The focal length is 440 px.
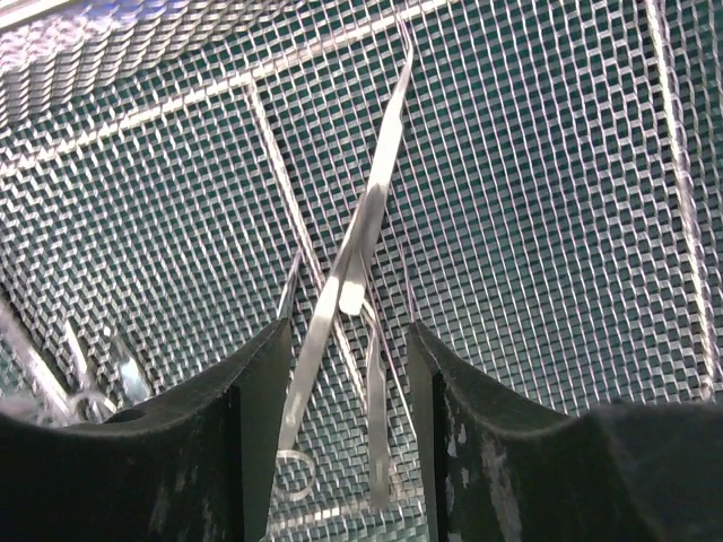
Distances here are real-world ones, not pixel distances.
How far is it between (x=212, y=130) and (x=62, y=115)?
0.06 meters

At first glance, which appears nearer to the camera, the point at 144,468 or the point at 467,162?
the point at 144,468

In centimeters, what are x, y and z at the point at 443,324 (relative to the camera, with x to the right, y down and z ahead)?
(3.6, 2.3, 20.1)

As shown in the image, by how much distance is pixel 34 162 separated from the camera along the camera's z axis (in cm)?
18.9

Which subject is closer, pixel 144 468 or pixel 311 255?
pixel 144 468

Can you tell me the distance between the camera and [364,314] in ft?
0.66

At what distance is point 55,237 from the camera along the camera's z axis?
0.646 feet

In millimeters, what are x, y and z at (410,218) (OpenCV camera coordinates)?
(19, -24, 190)

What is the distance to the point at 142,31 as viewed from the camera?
6.76 inches

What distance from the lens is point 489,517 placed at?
5.9cm

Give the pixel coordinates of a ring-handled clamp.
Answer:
(288,474)

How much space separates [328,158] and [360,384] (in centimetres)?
10.5

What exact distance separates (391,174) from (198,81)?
8.7 centimetres

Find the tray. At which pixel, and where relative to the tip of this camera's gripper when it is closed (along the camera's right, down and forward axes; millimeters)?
(542, 226), offset (82, -40, 39)

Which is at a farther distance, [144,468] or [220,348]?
[220,348]

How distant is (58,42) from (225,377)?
6.53 inches

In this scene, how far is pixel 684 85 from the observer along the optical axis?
17.1cm

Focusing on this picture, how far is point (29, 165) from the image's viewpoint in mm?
189

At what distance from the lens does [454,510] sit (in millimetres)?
69
